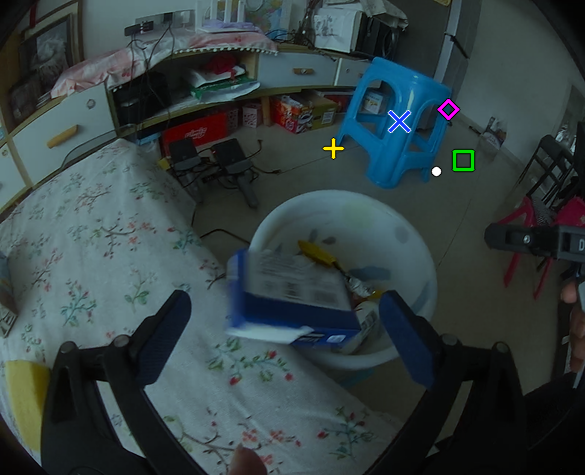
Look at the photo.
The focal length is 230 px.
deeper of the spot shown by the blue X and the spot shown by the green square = spot shown by the green square
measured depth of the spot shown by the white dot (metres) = 0.964
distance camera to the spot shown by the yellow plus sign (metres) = 0.934
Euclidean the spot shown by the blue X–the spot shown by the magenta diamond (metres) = 0.285
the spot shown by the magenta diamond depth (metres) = 0.626
